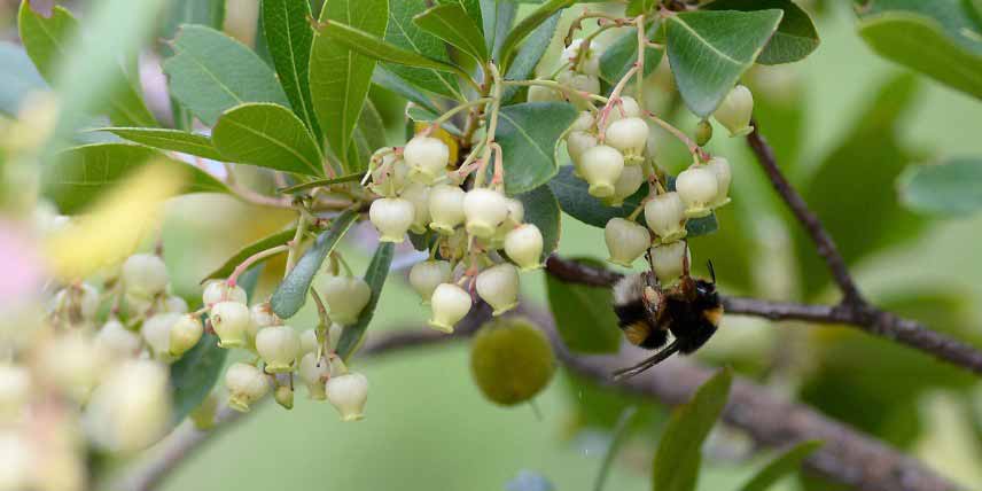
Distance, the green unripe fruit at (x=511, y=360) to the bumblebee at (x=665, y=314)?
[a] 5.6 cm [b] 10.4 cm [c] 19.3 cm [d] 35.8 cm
a
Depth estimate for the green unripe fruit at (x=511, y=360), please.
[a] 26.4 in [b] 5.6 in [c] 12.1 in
c
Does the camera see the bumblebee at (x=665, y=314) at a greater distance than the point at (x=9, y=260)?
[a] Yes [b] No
a
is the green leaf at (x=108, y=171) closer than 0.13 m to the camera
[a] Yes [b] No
b
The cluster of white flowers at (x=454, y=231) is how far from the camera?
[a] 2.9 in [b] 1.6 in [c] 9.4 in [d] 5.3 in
c
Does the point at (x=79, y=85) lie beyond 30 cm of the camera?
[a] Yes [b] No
b
